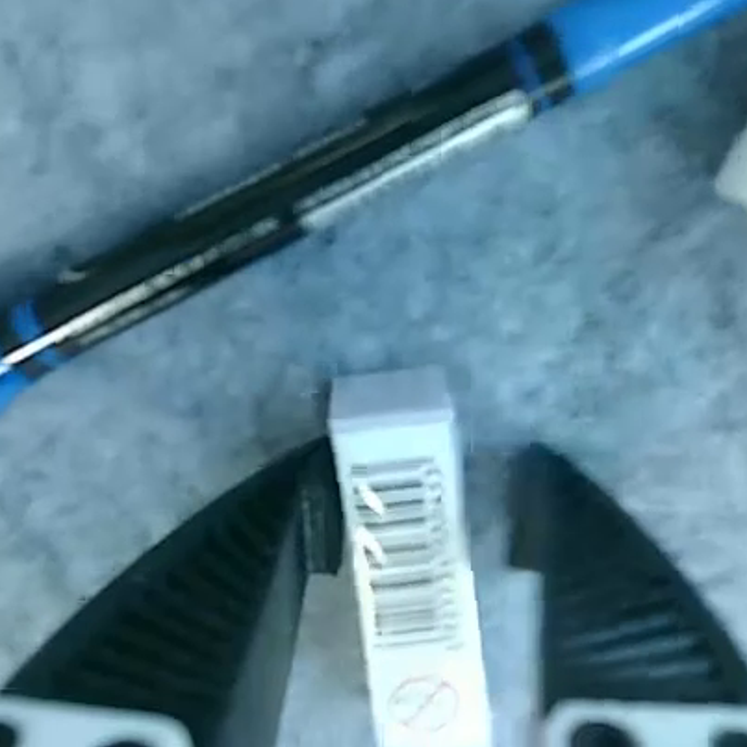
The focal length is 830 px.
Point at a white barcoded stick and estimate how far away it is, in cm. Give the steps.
Pixel: (392, 573)
Edge pixels: (353, 572), (467, 556)
Apparent span = √((467 - 353)² + (572 - 556)²) = 115 px
True span ≈ 1.5 cm
Distance = focal length × true span / apparent span = 830 × 1.5 / 115 = 10.8 cm
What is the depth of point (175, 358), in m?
0.11
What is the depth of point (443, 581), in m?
0.11
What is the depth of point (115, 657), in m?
0.08
